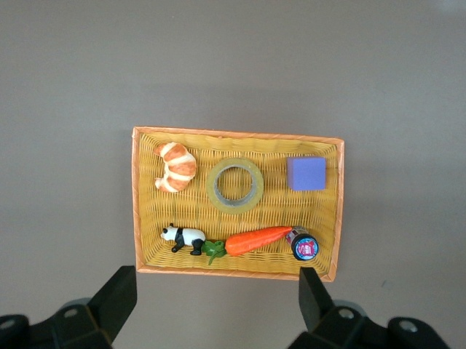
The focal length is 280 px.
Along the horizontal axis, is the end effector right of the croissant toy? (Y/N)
Y

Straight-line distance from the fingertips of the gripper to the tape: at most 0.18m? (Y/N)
N

